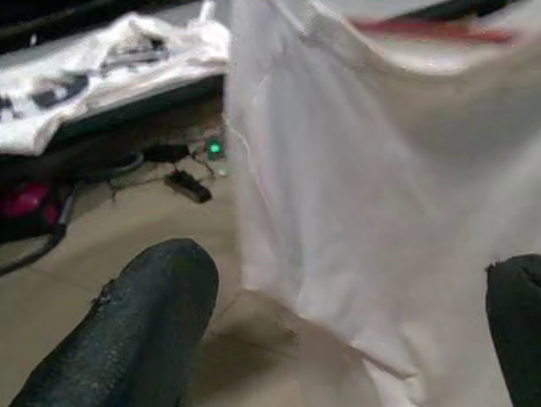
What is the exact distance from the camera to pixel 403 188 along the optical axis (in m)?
0.341

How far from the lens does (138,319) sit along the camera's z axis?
2.78 inches

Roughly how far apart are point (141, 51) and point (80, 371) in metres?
0.720

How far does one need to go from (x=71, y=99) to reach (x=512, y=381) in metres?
0.586

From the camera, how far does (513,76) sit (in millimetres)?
259

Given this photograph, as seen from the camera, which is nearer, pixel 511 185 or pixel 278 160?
pixel 511 185

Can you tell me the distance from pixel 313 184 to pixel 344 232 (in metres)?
0.042

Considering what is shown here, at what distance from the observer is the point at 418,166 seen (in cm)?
32.7

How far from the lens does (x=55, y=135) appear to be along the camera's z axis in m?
0.558

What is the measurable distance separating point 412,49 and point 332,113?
66mm

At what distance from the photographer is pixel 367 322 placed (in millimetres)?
406

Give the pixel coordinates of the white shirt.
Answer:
(472, 224)

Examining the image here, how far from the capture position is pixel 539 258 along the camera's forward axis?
0.089 metres

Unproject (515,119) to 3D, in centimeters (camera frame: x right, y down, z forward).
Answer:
(12.5, -4.3, 27.1)

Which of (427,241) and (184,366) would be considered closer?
(184,366)

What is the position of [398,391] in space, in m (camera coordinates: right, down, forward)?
(0.100, 0.147, 0.408)

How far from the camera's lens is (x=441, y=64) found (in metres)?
0.280
